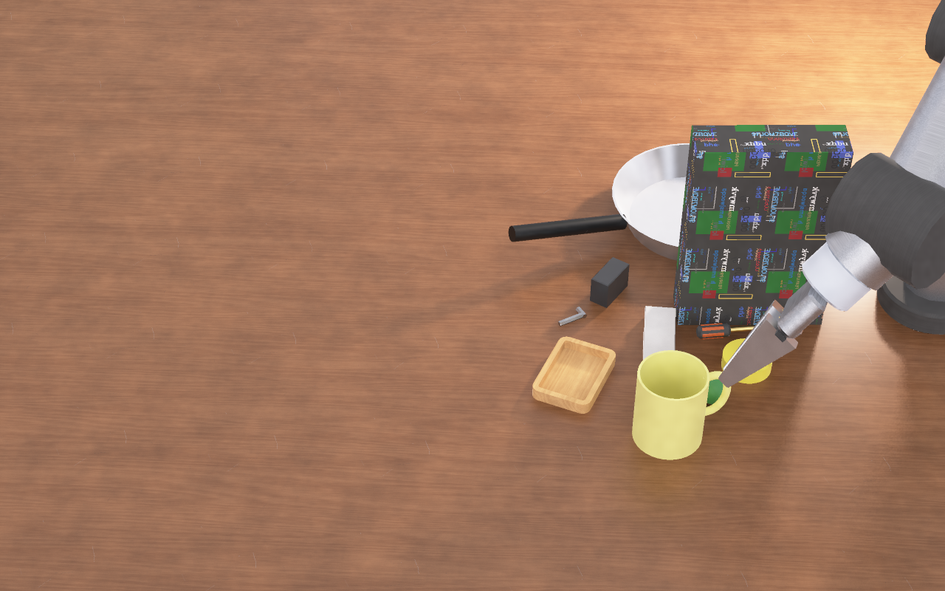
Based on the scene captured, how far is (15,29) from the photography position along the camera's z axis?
2805 mm

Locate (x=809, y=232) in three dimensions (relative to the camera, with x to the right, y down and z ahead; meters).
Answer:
(0.424, -0.079, 2.176)

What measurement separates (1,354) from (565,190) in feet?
2.685

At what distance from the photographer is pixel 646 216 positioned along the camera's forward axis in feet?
8.017

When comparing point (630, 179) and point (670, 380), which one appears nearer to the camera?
point (670, 380)

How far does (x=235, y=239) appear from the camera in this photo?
2.409 metres

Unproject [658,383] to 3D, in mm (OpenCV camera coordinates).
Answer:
(230, 109, 2129)

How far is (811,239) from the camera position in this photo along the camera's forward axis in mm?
2184

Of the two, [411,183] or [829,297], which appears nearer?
[829,297]

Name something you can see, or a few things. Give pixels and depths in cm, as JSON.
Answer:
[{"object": "tray", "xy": [574, 374], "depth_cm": 220.6}, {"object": "box", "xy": [753, 216], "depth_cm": 215.8}]

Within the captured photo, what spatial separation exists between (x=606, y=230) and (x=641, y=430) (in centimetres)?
37.8

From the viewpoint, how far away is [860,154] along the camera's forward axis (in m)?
2.562

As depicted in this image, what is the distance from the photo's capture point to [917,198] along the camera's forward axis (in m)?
1.850

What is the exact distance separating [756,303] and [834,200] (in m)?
0.379

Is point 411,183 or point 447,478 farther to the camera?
point 411,183

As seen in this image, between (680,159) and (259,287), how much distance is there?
0.641 m

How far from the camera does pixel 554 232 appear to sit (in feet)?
7.656

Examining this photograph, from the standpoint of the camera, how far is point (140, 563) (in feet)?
6.487
